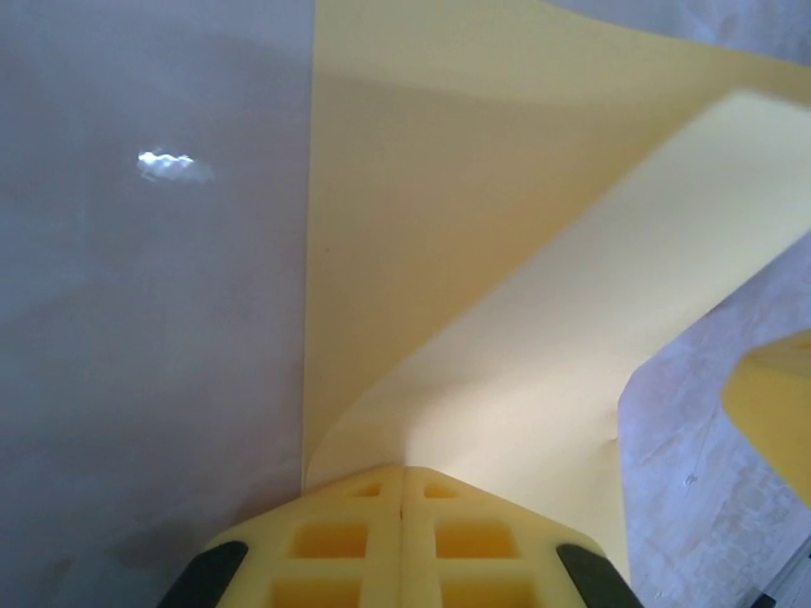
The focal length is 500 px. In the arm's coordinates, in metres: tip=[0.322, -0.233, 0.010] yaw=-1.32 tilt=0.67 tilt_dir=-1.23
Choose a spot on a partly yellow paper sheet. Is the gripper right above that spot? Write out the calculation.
Partly yellow paper sheet: at (474, 123)
Going straight down, the gripper lands at: (401, 490)
Offset right in the picture ≈ 0.015 m
Offset up in the picture ≈ 0.065 m
Picture right, in the arm's axes = (cos(yaw), sin(yaw)) = (cos(-1.32), sin(-1.32)) = (0.248, -0.969)
Picture up, in the arm's axes = (-sin(yaw), cos(yaw)) = (0.969, 0.248)
Move = offset right × picture right + offset up × picture up = 0.015 × (0.248, -0.969) + 0.065 × (0.969, 0.248) = (0.067, 0.002) m
New position = tip + move = (0.322, -0.233) + (0.067, 0.002) = (0.389, -0.231) m
Length of the move = √(0.067² + 0.002²) = 0.067 m
Lined up (within 0.02 m)? 0.067 ≥ 0.02, so no
